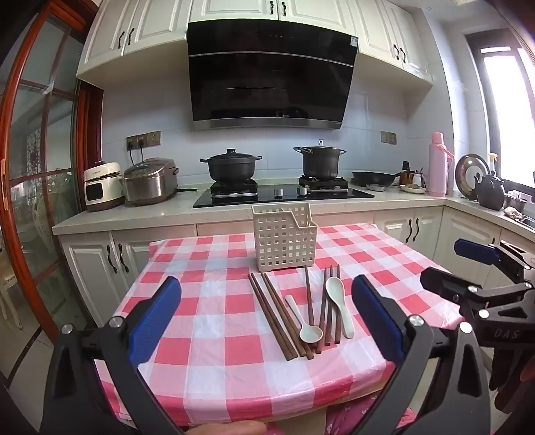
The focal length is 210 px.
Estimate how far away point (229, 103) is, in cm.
97.9
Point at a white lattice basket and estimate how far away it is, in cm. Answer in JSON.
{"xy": [285, 228], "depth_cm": 45.9}
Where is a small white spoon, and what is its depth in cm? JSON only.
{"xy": [335, 286], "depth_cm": 38.0}
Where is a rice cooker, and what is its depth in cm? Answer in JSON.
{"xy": [103, 180], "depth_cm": 78.5}
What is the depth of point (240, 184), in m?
0.930
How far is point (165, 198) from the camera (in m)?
0.921
